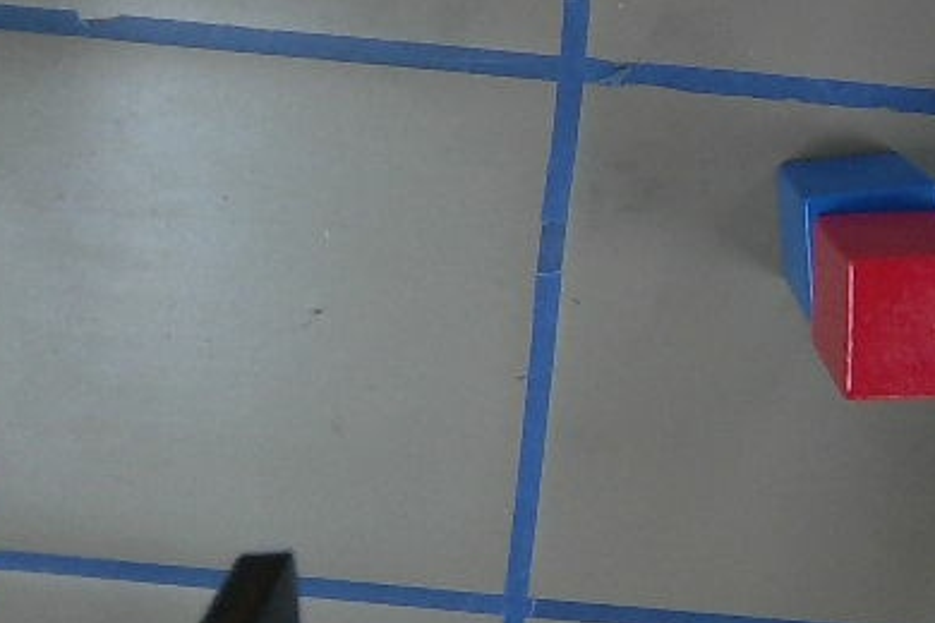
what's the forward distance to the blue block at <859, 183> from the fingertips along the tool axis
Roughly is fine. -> 25 cm
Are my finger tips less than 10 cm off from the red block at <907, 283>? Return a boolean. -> False
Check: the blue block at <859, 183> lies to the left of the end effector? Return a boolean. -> False
